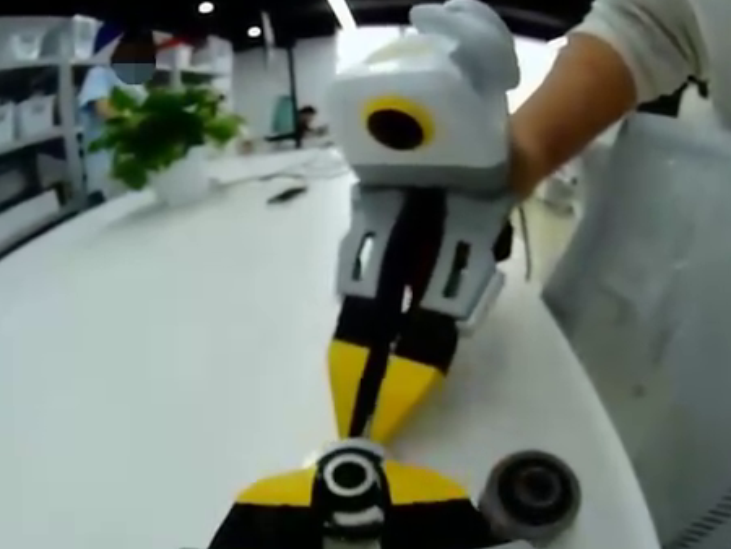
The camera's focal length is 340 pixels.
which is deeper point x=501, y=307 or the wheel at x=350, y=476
point x=501, y=307
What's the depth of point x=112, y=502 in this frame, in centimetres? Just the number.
10.2
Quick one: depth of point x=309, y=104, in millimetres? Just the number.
4652
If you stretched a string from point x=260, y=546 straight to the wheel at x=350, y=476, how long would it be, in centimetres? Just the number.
5.9
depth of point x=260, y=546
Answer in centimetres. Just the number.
5.9
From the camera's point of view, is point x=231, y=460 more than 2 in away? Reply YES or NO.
YES.
